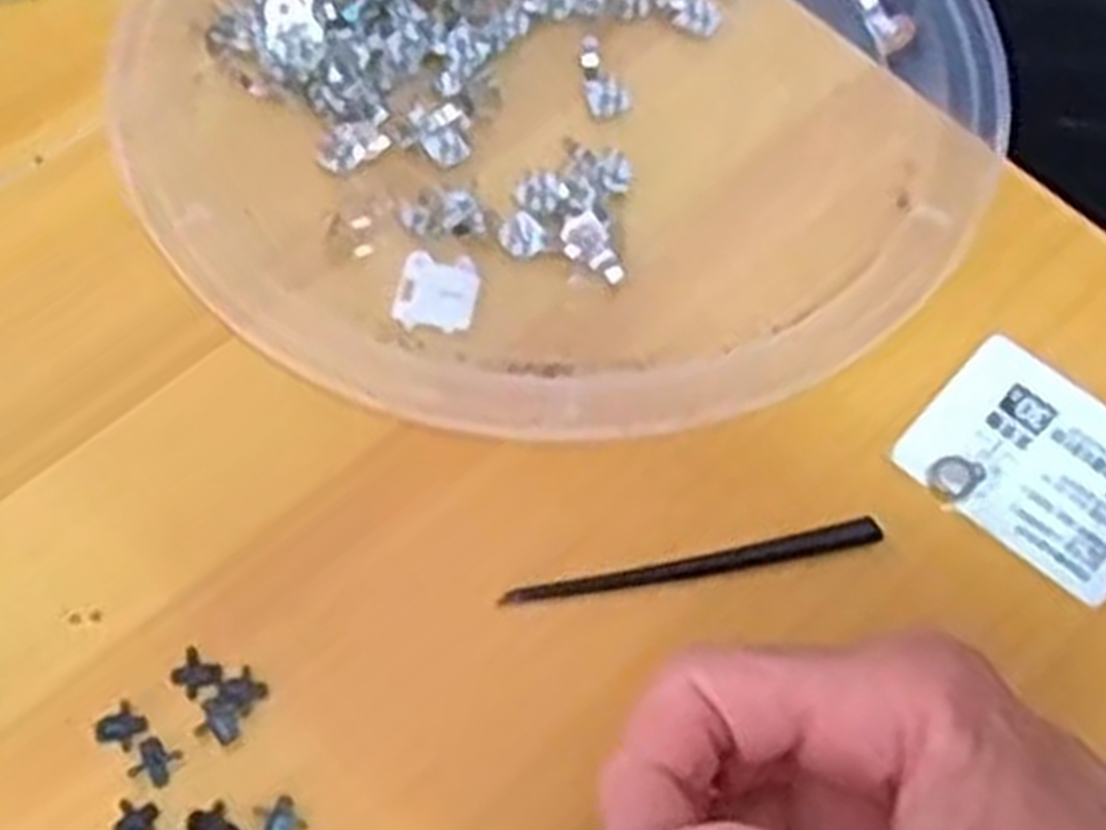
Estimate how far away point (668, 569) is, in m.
0.351
